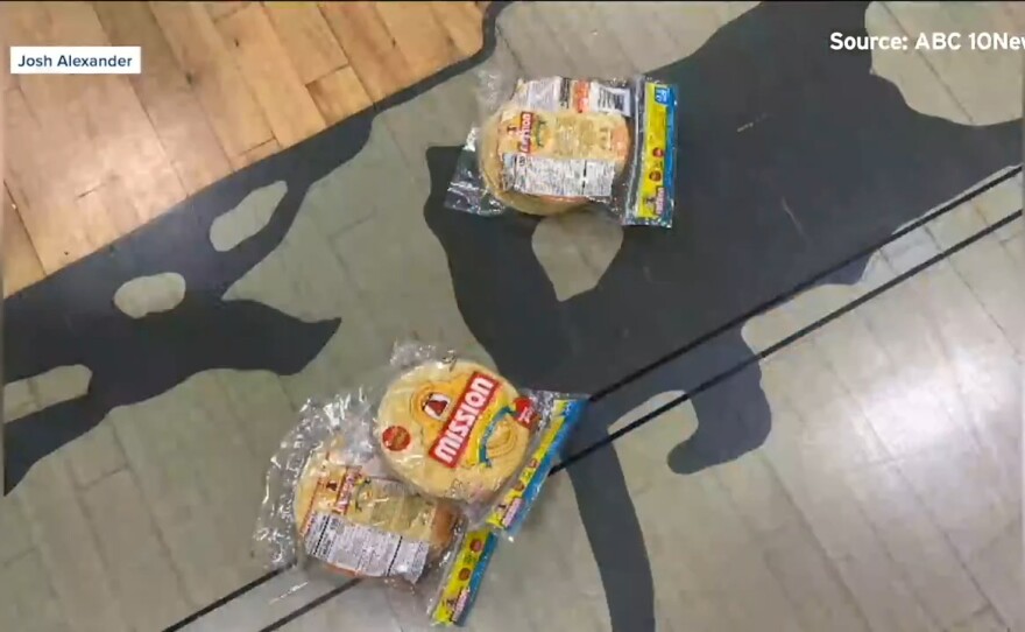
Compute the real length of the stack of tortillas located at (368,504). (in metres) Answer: Around 0.15m long.
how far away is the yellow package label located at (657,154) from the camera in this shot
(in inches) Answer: The yellow package label located at (657,154) sits about 61in away.
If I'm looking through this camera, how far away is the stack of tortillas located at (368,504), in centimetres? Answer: 145cm from the camera.
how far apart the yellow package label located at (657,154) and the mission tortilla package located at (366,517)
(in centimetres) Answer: Looks like 46cm.
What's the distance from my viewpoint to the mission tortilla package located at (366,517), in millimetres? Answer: Maybe 1448mm.
